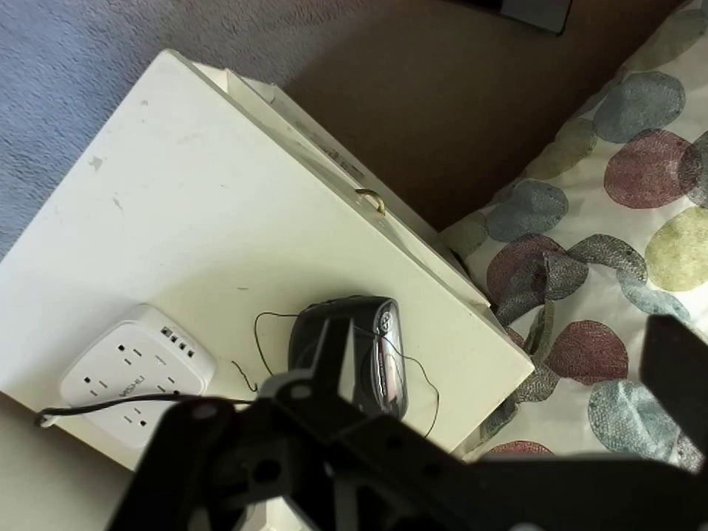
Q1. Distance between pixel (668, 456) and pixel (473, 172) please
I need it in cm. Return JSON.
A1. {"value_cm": 69.2}

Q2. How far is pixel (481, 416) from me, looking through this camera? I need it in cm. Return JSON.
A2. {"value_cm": 56.1}

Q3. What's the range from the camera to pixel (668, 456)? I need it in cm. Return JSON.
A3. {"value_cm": 60.1}

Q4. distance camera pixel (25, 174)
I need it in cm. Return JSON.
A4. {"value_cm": 120.1}

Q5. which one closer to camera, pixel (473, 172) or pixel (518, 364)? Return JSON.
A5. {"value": "pixel (518, 364)"}

